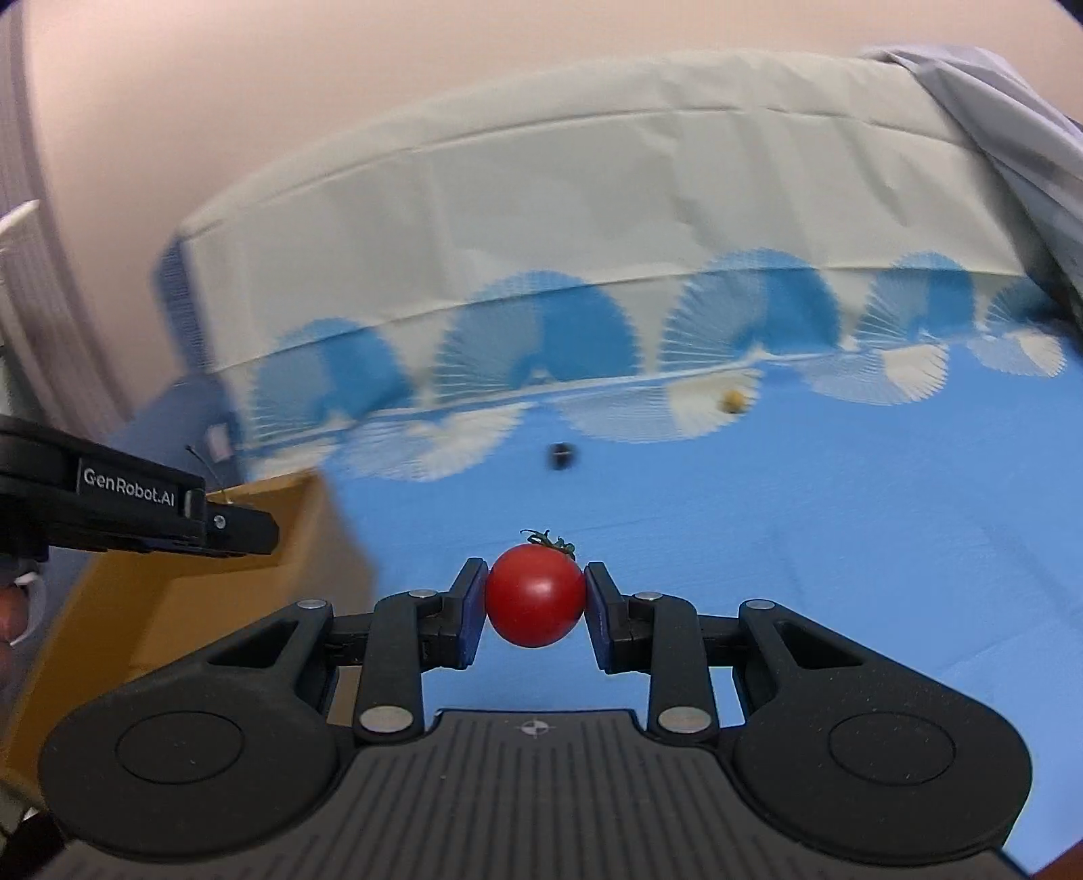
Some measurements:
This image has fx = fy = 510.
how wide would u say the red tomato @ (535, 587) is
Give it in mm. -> about 28mm
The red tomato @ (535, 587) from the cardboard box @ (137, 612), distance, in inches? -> about 21.1in
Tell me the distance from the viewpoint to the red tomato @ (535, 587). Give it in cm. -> about 12.8cm
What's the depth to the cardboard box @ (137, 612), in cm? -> about 40.7cm
